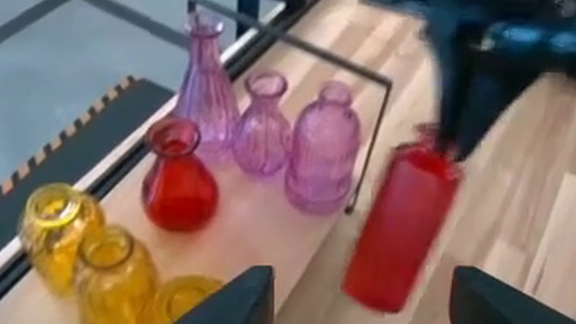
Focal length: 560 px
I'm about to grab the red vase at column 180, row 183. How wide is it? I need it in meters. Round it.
about 0.05 m

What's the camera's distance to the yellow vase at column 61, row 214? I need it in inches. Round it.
about 15 in

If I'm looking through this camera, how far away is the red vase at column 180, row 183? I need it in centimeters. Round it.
about 46 cm

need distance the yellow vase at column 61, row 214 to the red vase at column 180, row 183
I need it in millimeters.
about 100 mm

